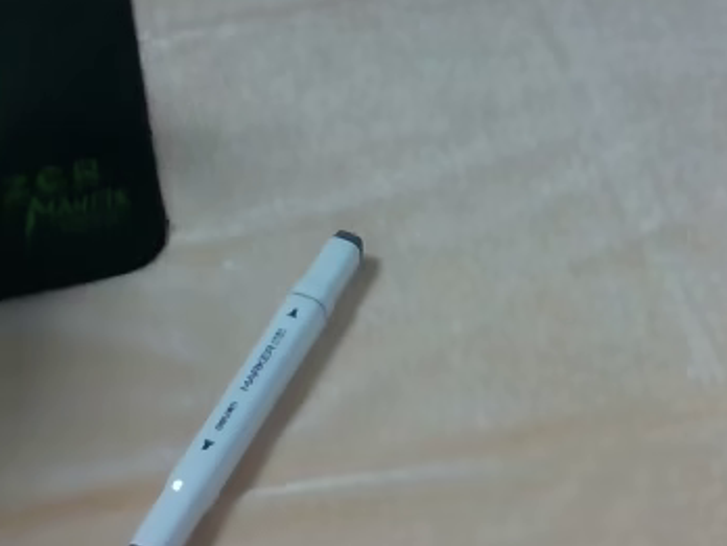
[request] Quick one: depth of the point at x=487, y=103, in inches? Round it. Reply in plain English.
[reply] The camera is separated from the point at x=487, y=103 by 21 in.
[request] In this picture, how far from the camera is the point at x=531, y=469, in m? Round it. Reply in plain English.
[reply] Along the camera's viewing axis, the point at x=531, y=469 is 0.42 m out.
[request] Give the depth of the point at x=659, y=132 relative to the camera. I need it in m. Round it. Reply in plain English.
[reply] The camera is separated from the point at x=659, y=132 by 0.52 m.
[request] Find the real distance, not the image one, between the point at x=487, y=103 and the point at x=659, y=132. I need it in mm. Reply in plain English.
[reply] The point at x=487, y=103 and the point at x=659, y=132 are 73 mm apart.
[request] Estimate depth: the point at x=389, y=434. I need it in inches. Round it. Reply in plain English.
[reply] The distance from the camera to the point at x=389, y=434 is 17 in.
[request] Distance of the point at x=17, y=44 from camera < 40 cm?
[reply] Nope
